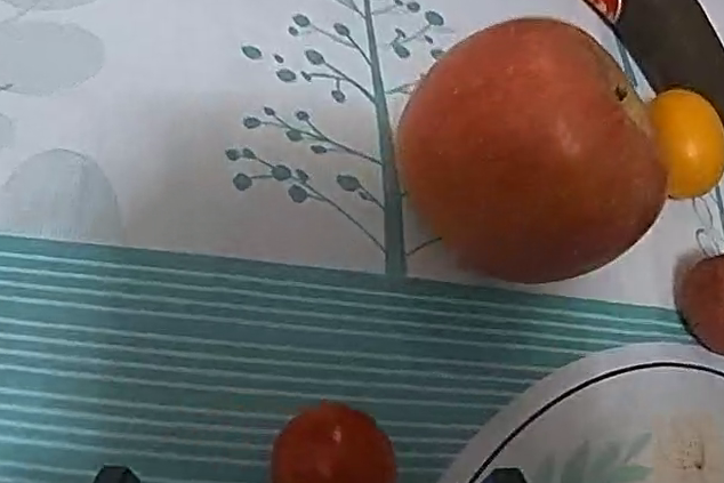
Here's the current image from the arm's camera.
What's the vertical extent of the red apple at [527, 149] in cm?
5.7
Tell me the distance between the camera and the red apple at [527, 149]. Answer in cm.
14.1
